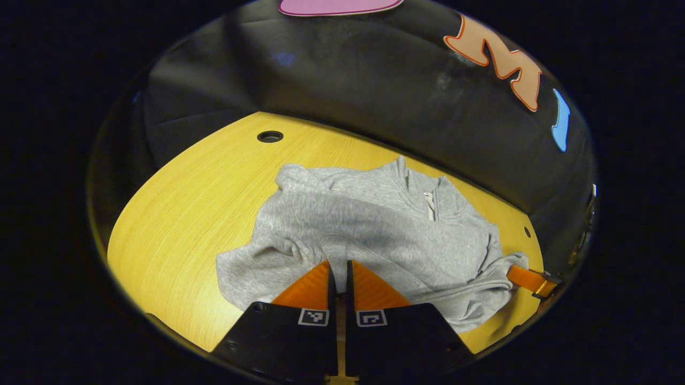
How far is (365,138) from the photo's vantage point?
36.9 cm

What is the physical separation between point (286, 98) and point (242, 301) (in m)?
0.43

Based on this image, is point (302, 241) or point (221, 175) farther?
point (221, 175)

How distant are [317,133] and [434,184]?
25.9 centimetres

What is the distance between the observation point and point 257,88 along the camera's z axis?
31.1cm

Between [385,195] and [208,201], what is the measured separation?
0.763 ft

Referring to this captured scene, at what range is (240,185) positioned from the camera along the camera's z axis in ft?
0.62

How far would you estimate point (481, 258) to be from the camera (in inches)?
7.17

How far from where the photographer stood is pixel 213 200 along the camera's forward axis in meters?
0.16

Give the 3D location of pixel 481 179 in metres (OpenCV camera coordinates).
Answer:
(0.374, -0.054, 0.350)

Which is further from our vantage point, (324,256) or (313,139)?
(313,139)

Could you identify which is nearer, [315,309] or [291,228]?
[315,309]

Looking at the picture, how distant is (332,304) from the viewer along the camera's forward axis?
0.256ft

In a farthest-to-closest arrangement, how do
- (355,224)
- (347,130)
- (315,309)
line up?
(347,130), (355,224), (315,309)

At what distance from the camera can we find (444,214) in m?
0.24

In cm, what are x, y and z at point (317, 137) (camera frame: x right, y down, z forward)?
(-5.2, -13.6, 32.1)

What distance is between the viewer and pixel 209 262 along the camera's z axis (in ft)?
0.38

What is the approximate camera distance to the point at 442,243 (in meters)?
0.20

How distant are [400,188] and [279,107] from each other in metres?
0.36

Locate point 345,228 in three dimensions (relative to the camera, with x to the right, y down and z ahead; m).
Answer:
(0.002, 0.036, 0.171)

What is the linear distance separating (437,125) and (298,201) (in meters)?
0.33

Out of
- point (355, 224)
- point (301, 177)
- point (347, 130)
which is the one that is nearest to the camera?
point (355, 224)

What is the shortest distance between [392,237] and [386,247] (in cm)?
1.5
